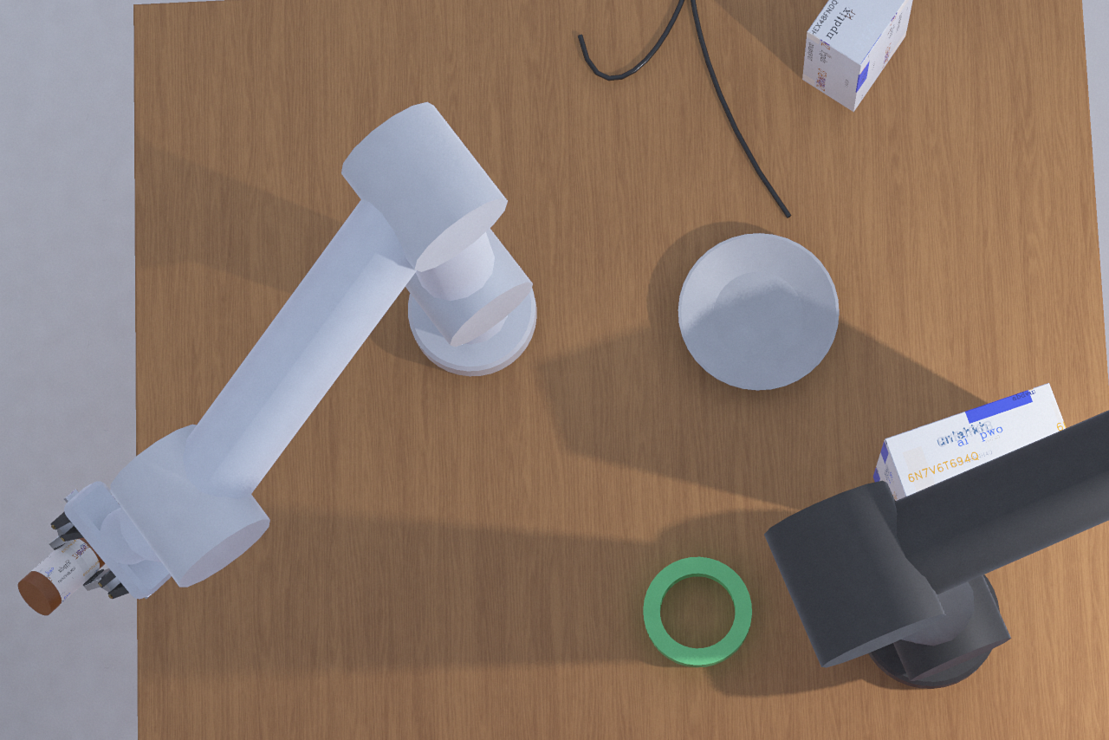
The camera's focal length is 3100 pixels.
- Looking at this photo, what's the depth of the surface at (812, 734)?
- 311 cm
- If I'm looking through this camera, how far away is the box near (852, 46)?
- 308 cm
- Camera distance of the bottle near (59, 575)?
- 297 cm
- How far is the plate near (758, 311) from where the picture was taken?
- 320 cm
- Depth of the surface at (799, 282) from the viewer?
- 320 cm
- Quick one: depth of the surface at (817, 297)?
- 319 cm
